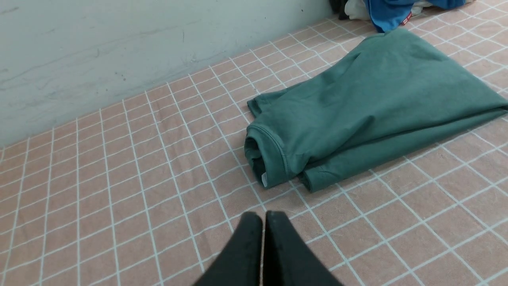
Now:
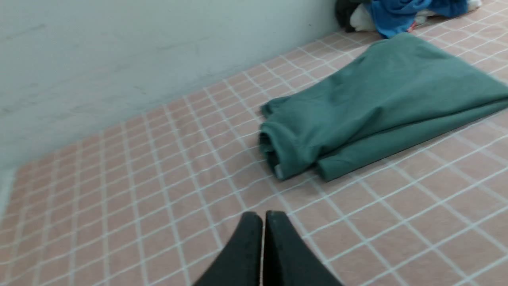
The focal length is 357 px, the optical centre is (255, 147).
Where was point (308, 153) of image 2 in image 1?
[295, 162]
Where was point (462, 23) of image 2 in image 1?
[459, 16]
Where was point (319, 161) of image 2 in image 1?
[306, 171]
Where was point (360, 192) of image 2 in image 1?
[344, 206]
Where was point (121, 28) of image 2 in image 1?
[98, 11]
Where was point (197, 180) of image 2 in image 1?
[178, 182]
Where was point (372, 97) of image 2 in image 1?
[362, 102]
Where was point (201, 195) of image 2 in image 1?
[181, 200]
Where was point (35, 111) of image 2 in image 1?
[6, 98]
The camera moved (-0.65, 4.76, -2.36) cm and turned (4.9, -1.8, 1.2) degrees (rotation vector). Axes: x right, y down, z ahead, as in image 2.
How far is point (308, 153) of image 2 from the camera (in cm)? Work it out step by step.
Match in image 1: (295, 162)
Lens distortion: small
Without the rotation = (295, 162) rotated by (-4.9, 1.8, -1.2) degrees = (307, 192)
Parallax in y = 192 − 153 = 39 px
Pixels from centre = 192 − 147 = 45 px
Depth = (focal length × move down − pixels from centre × move ahead) ÷ parallax = (357 × 4.76 − 45 × (-2.36)) ÷ 39 = (1699.32 − (-106.2)) ÷ 39 = 1805.52 ÷ 39 = 46.3 cm
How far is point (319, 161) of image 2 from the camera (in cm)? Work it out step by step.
Match in image 1: (306, 171)
Lens distortion: small
Without the rotation = (306, 171) rotated by (-4.9, 1.8, -1.2) degrees = (319, 201)
Parallax in y = 201 − 161 = 40 px
Pixels from centre = 201 − 147 = 54 px
Depth = (focal length × move down − pixels from centre × move ahead) ÷ parallax = (357 × 4.76 − 54 × (-2.36)) ÷ 40 = (1699.32 − (-127.44)) ÷ 40 = 1826.76 ÷ 40 = 45.7 cm
